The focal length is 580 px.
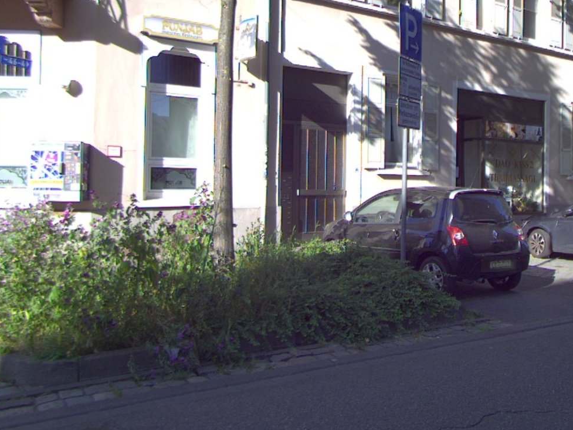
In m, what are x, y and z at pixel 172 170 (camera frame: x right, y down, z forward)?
(-2.32, -0.89, 12.04)

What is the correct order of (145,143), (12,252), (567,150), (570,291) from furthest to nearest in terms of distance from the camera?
(567,150), (145,143), (570,291), (12,252)

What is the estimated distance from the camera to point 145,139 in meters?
11.5

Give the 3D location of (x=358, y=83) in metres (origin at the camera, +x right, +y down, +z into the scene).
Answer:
(1.76, -3.08, 13.76)

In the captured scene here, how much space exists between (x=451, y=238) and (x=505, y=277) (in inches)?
55.9

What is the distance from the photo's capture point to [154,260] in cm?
587

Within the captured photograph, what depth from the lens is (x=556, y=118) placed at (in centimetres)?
1740

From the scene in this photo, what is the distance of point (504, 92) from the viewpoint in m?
16.3

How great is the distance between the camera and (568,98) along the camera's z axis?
17.8 m

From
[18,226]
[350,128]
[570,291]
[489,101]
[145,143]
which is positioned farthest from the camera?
[489,101]

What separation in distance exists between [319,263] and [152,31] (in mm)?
6593

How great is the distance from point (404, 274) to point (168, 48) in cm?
739

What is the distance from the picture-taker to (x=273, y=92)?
12631 millimetres

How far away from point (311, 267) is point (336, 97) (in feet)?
26.2

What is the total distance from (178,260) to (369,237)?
9.00ft

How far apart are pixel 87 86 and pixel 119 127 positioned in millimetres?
906

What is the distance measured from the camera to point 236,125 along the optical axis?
484 inches

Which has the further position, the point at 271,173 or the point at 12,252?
the point at 271,173

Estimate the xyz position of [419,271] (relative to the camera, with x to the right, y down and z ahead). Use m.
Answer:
(1.58, 0.65, 6.78)

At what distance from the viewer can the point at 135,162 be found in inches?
446

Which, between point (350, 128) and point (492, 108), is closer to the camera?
point (350, 128)

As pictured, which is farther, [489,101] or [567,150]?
[567,150]

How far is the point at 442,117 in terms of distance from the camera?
15.2m
